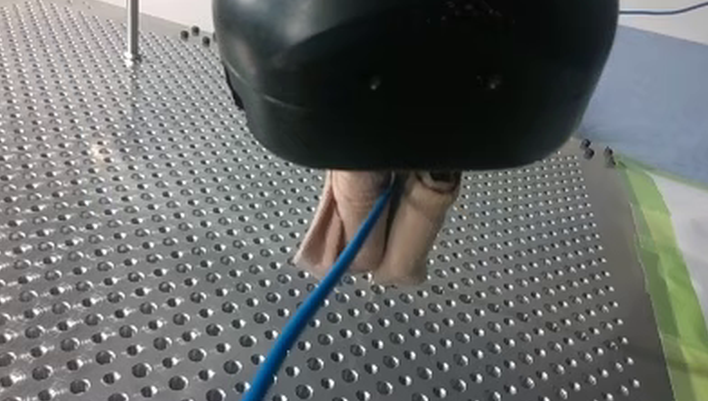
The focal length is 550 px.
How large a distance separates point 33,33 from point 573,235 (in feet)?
1.999

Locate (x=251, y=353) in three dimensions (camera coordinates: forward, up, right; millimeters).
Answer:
(296, -83, -56)

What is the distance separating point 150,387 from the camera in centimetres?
26.6

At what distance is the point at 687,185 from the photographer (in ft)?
2.175

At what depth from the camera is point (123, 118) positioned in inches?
19.60

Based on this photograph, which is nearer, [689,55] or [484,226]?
[484,226]

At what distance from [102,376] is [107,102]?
1.065 ft

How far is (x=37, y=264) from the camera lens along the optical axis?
12.63 inches

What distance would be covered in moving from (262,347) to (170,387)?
2.06 inches

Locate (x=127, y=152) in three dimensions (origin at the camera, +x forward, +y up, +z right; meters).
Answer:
(0.448, 0.039, -0.184)

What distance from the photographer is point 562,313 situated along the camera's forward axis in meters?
0.385

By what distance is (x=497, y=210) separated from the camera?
496mm

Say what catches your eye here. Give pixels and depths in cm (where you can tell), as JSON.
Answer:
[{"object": "blue cable", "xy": [311, 313]}, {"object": "table", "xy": [100, 259], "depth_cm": 33.4}]

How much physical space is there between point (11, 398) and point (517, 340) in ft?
0.921

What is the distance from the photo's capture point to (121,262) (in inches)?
13.23

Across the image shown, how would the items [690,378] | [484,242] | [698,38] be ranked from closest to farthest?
1. [690,378]
2. [484,242]
3. [698,38]

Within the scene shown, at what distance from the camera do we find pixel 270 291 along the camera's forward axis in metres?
0.341

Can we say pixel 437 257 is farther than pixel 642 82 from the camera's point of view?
No
